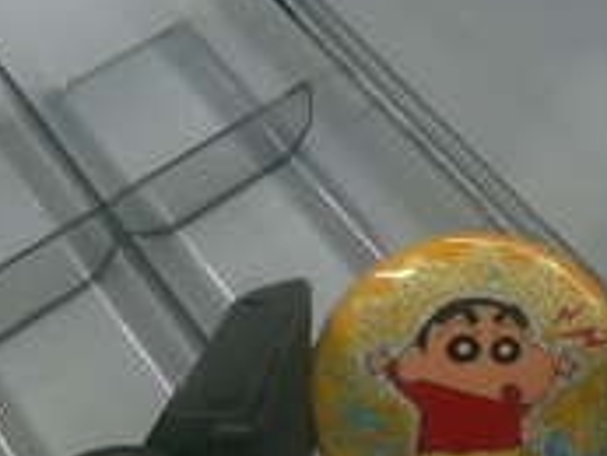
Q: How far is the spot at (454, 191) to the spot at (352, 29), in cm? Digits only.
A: 6.8
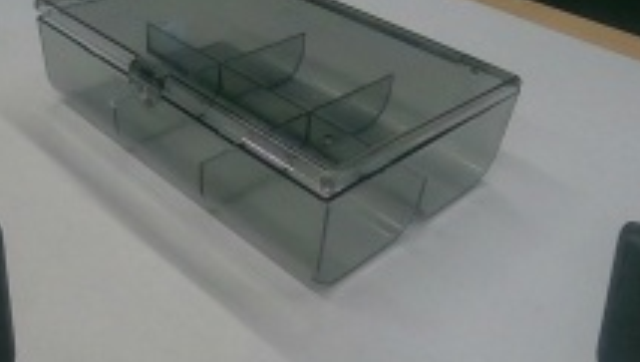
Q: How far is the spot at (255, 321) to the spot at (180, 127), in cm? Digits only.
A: 7.8
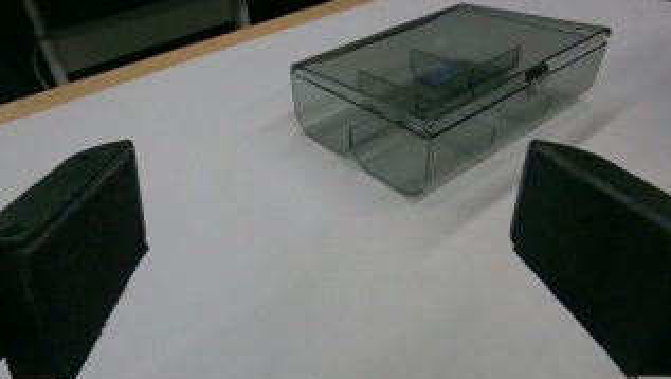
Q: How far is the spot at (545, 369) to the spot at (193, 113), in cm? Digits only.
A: 30.4
